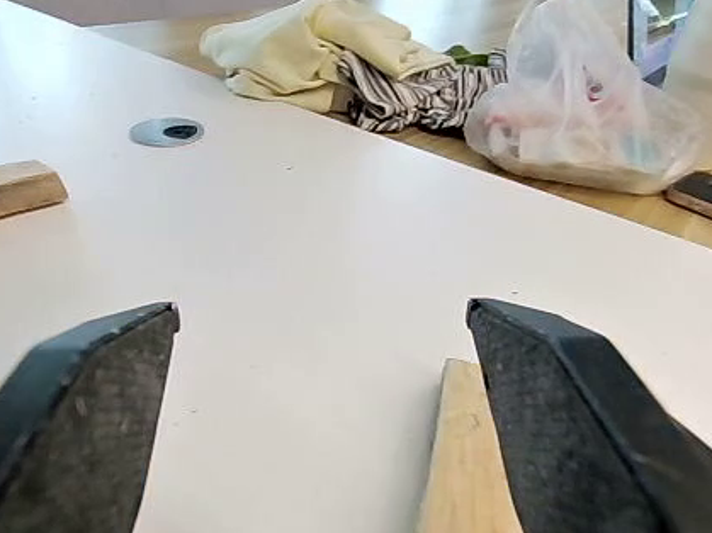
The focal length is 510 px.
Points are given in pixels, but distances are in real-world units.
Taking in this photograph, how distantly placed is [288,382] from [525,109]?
348mm

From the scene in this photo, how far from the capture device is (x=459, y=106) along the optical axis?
1.832 ft

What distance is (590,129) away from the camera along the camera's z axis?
1.431 ft

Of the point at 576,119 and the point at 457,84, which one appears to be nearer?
the point at 576,119

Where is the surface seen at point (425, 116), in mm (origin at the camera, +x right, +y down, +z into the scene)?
(68, -149, 532)

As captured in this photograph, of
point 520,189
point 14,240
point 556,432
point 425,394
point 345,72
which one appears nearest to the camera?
point 556,432

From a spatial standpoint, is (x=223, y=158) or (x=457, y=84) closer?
(x=223, y=158)

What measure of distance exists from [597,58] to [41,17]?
0.725 m

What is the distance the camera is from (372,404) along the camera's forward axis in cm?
21.0

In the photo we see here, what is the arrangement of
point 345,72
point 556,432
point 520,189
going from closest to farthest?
1. point 556,432
2. point 520,189
3. point 345,72

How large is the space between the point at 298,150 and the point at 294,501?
0.309m

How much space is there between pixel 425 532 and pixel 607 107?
402mm

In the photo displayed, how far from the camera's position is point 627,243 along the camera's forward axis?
0.347 metres

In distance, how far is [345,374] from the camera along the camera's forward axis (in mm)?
223

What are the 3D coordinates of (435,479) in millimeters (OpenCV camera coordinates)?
(24, 64, 154)

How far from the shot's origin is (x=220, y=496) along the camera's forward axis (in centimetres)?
16.8

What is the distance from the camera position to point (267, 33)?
0.500 m

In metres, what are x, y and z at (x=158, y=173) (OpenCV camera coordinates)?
(-0.141, -0.066, 0.364)

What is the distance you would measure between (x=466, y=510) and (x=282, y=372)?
3.91 inches

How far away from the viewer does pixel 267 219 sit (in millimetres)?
327

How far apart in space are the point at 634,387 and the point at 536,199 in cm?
33.9

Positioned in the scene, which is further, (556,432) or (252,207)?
(252,207)

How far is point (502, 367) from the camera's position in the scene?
0.090 metres
